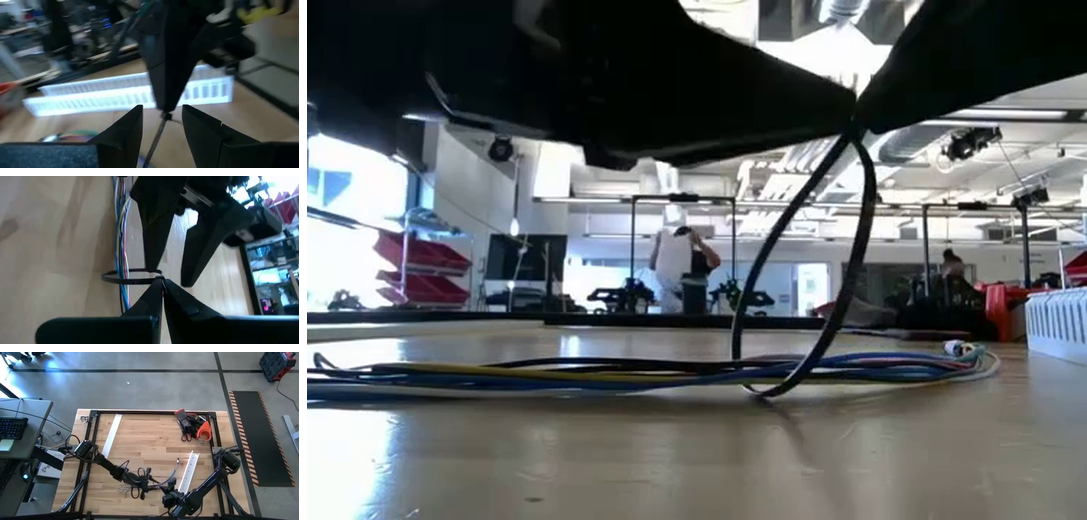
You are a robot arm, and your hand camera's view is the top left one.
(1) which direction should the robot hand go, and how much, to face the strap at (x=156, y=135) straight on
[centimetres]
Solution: Aiming the tool tip at the strap at (x=156, y=135) without moving forward requires 0.2 cm to the left and 8.4 cm down.
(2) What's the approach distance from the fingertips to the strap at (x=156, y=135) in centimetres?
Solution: For the fingertips to be even with the strap at (x=156, y=135), the arm must advance 8.0 cm.
